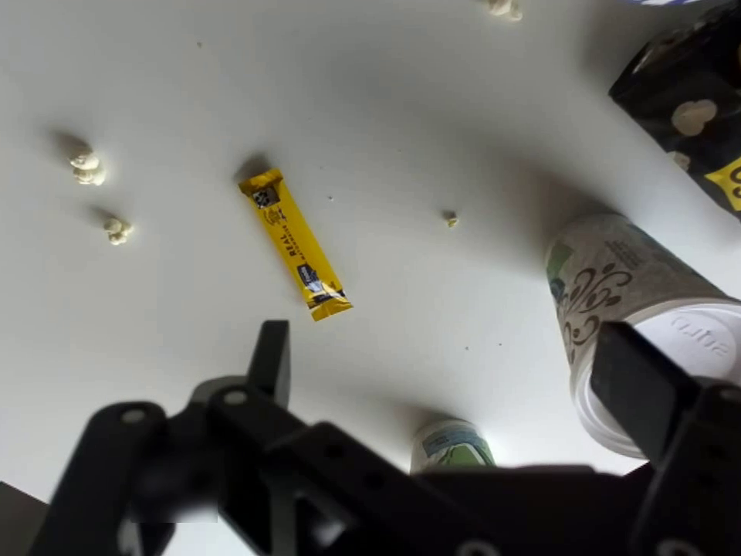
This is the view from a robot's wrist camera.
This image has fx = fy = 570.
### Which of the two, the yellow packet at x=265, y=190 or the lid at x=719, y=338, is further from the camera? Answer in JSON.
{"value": "yellow packet"}

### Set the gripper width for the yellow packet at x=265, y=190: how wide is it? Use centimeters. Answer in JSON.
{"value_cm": 2.4}

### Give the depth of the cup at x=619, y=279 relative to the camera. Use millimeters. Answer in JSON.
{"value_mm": 269}

